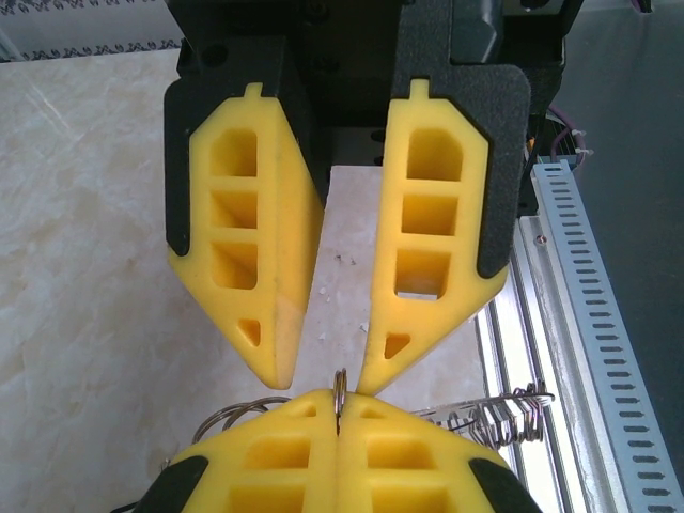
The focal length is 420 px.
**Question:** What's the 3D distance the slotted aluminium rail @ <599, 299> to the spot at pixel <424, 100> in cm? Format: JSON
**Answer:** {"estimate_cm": 38.9}

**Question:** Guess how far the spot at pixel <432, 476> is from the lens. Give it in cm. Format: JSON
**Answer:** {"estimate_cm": 6.0}

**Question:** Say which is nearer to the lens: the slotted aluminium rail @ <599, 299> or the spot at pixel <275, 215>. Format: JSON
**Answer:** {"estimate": "spot at pixel <275, 215>"}

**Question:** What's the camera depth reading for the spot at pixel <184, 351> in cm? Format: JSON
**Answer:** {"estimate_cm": 40.3}

